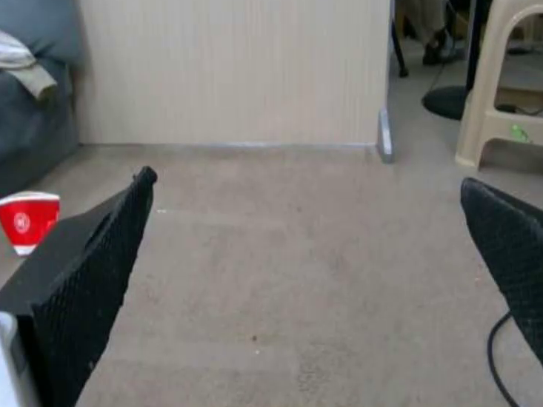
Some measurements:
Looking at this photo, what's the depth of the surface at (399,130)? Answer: 1.483 metres.
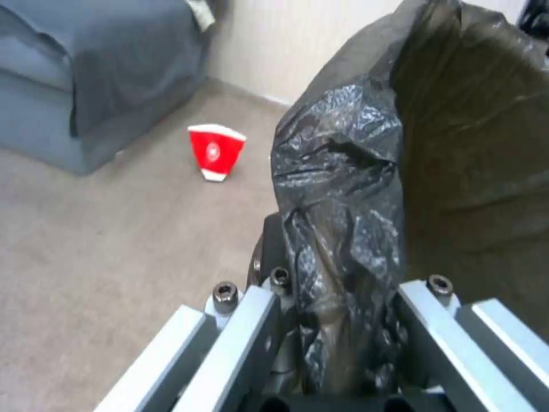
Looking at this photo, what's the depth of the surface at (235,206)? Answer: 0.735 metres.
